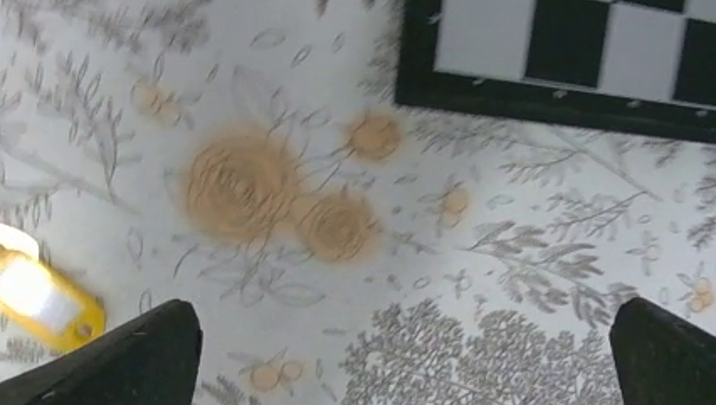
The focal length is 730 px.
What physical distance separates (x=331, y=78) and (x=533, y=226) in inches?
4.35

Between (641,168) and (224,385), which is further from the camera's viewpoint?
(641,168)

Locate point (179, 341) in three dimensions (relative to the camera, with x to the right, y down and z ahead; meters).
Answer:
(-0.033, 0.026, 0.138)

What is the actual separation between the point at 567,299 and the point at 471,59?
125 millimetres

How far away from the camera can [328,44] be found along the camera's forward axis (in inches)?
11.05

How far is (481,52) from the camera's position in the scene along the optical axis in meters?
0.275

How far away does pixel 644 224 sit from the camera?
33.3 centimetres

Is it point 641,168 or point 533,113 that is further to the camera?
point 641,168

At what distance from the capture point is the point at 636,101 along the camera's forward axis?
296 mm

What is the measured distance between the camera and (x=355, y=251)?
29.8cm

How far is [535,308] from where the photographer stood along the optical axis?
1.064ft

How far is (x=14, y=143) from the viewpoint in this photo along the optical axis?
0.259m

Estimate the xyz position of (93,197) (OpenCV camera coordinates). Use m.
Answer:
(-0.094, -0.002, 0.268)

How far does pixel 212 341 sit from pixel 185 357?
5.95 inches

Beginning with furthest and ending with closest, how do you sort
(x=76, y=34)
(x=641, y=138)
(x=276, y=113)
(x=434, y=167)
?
(x=641, y=138) > (x=434, y=167) > (x=276, y=113) > (x=76, y=34)

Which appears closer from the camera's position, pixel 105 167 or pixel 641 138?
pixel 105 167

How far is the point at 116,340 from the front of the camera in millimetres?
118

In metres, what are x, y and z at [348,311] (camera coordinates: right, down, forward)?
(-0.003, 0.045, 0.301)

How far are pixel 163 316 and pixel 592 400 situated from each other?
0.877 feet

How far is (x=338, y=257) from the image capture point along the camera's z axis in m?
0.296

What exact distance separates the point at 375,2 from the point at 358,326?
0.131 meters

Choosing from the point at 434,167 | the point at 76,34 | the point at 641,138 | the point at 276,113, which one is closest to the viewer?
the point at 76,34
